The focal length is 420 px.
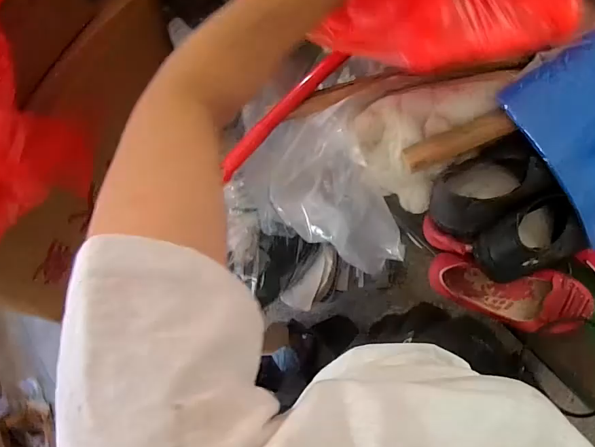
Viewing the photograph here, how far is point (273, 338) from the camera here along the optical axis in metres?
1.130

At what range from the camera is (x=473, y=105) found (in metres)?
0.461

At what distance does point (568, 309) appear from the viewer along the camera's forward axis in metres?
0.448

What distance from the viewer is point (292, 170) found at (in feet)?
1.801

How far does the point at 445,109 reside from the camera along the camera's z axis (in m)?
0.462

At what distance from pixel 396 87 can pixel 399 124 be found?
0.066m

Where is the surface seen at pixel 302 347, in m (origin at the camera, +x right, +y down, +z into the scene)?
(0.006, 0.305, 1.018)

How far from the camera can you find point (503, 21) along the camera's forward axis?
1.094ft

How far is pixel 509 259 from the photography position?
459 mm

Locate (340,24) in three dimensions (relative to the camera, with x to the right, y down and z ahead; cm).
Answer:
(3.0, -20.3, 39.6)

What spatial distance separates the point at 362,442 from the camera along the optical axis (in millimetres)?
153

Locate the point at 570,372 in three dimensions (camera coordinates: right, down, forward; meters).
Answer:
(0.366, 0.204, 0.457)

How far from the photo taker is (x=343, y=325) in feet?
3.550
